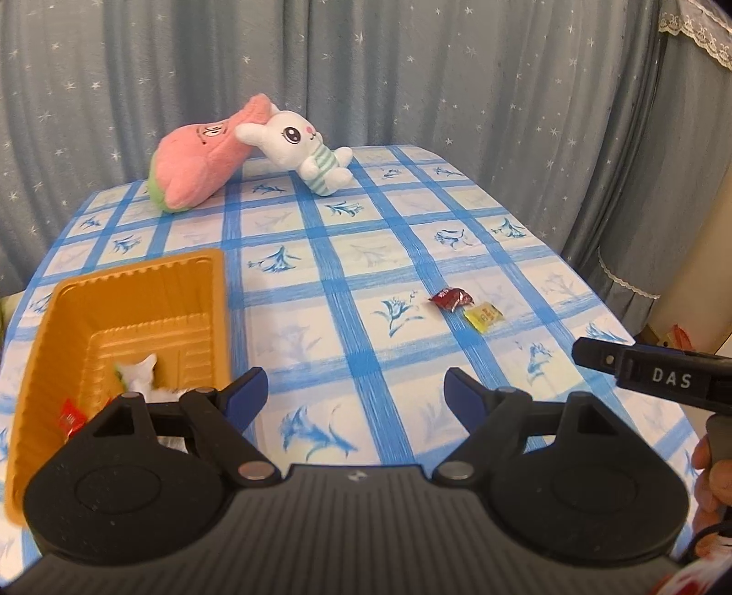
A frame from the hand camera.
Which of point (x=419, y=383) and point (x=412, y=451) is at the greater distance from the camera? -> point (x=419, y=383)
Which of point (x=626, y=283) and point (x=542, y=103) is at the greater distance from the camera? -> point (x=626, y=283)
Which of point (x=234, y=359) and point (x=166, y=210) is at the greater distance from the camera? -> point (x=166, y=210)
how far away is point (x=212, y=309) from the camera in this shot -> 27.4 cm
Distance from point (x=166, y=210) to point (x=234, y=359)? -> 32.9 cm
